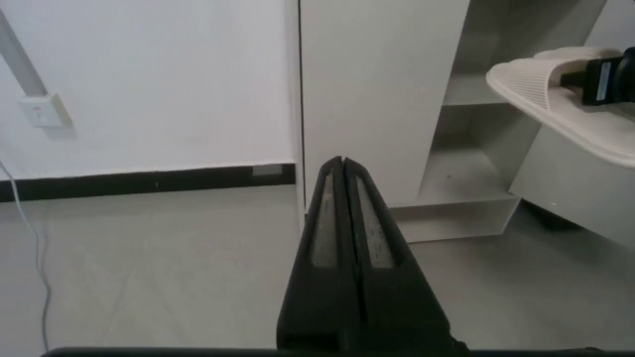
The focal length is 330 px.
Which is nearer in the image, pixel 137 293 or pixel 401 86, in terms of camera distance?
pixel 401 86

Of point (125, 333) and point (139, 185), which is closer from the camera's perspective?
point (125, 333)

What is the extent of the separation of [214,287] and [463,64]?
57.0cm

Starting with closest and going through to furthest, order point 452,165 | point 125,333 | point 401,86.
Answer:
point 401,86 < point 125,333 < point 452,165

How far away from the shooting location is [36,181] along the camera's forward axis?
620 millimetres

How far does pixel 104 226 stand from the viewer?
0.604m

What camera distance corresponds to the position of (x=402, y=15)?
1.097 ft

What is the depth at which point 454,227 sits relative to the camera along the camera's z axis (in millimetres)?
606

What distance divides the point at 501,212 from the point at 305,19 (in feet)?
1.594

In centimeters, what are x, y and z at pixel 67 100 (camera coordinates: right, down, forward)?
(-41.0, -13.5, 54.3)

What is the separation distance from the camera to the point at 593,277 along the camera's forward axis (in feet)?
1.817

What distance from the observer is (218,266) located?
1.810ft

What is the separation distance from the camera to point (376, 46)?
35.0 centimetres

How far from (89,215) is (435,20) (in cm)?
66.6

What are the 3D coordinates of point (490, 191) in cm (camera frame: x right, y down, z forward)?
(29.4, 1.7, 54.1)

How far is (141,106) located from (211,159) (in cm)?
15.1

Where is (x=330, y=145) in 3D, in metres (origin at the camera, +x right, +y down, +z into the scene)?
(0.021, -0.047, 0.422)

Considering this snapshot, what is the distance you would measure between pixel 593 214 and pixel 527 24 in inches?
11.56

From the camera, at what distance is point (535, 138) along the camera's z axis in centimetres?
46.4

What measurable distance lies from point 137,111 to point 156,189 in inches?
6.48

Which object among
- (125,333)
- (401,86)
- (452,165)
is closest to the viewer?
(401,86)

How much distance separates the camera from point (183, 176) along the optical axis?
64.6 centimetres

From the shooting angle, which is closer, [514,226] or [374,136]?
[374,136]
